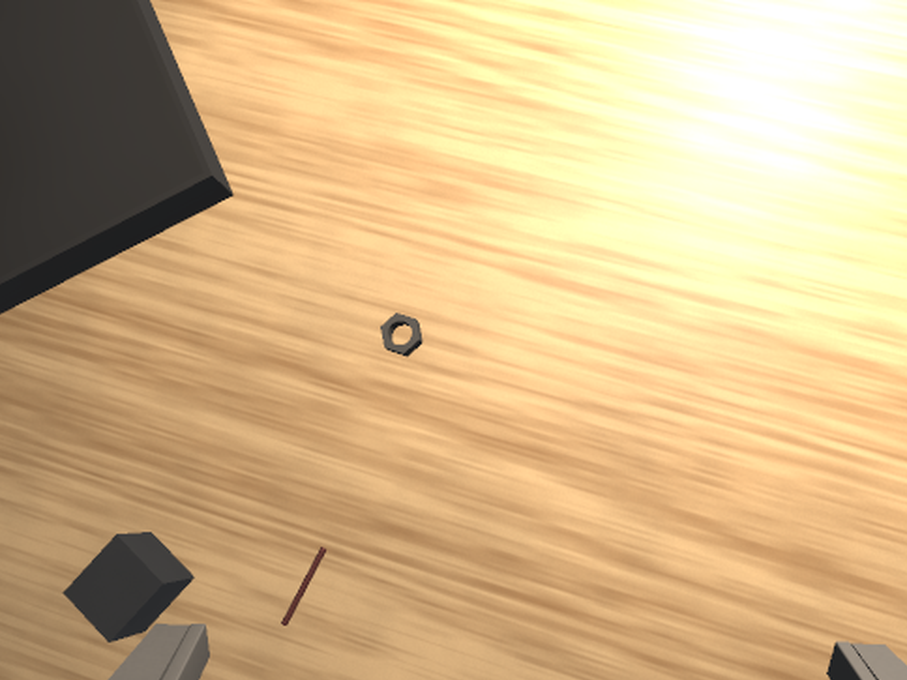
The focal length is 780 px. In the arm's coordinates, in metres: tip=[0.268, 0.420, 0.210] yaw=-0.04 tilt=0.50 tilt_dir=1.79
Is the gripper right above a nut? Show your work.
Nut: at (392, 326)
Going straight down, the gripper lands at: (549, 553)
Error right in the picture: about -0.071 m
Error up in the picture: about 0.097 m
Picture right, in the arm's axes = (cos(yaw), sin(yaw)) = (cos(-0.04), sin(-0.04)) = (0.999, -0.040)
Picture up, in the arm's axes = (-sin(yaw), cos(yaw)) = (0.040, 0.999)
Move = error right * picture right + error up * picture up = -0.071 * (0.999, -0.040) + 0.097 * (0.040, 0.999) = (-0.067, 0.100) m
Target = tip + move = (0.268, 0.420) + (-0.067, 0.100) = (0.201, 0.520) m
Length of the move = sqrt((-0.067)^2 + 0.100^2) = 0.120 m
Lined up (within 0.02 m)? 0.120 >= 0.02, so no
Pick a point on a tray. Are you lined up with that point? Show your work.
Tray: at (42, 160)
Going straight down, the gripper lands at: (549, 553)
Error right in the picture: about -0.246 m
Error up in the picture: about 0.178 m
Picture right, in the arm's axes = (cos(yaw), sin(yaw)) = (cos(-0.04), sin(-0.04)) = (0.999, -0.040)
Picture up, in the arm's axes = (-sin(yaw), cos(yaw)) = (0.040, 0.999)
Move = error right * picture right + error up * picture up = -0.246 * (0.999, -0.040) + 0.178 * (0.040, 0.999) = (-0.239, 0.188) m
Target = tip + move = (0.268, 0.420) + (-0.239, 0.188) = (0.029, 0.608) m
Length of the move = sqrt((-0.239)^2 + 0.188^2) = 0.304 m
Lined up (within 0.02 m)? 0.304 >= 0.02, so no
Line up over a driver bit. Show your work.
Driver bit: at (304, 585)
Going straight down, the gripper lands at: (549, 553)
Error right in the picture: about -0.106 m
Error up in the picture: about -0.017 m
Picture right, in the arm's axes = (cos(yaw), sin(yaw)) = (cos(-0.04), sin(-0.04)) = (0.999, -0.040)
Picture up, in the arm's axes = (-sin(yaw), cos(yaw)) = (0.040, 0.999)
Move = error right * picture right + error up * picture up = -0.106 * (0.999, -0.040) + (-0.017) * (0.040, 0.999) = (-0.107, -0.013) m
Target = tip + move = (0.268, 0.420) + (-0.107, -0.013) = (0.161, 0.407) m
Length of the move = sqrt((-0.107)^2 + (-0.013)^2) = 0.108 m
Lined up already (within 0.02 m)? 0.108 >= 0.02, so no
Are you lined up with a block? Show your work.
Block: at (128, 585)
Going straight down, the gripper lands at: (549, 553)
Error right in the picture: about -0.174 m
Error up in the picture: about -0.018 m
Picture right, in the arm's axes = (cos(yaw), sin(yaw)) = (cos(-0.04), sin(-0.04)) = (0.999, -0.040)
Picture up, in the arm's axes = (-sin(yaw), cos(yaw)) = (0.040, 0.999)
Move = error right * picture right + error up * picture up = -0.174 * (0.999, -0.040) + (-0.018) * (0.040, 0.999) = (-0.175, -0.011) m
Target = tip + move = (0.268, 0.420) + (-0.175, -0.011) = (0.093, 0.409) m
Length of the move = sqrt((-0.175)^2 + (-0.011)^2) = 0.175 m
Lined up (within 0.02 m)? 0.175 >= 0.02, so no
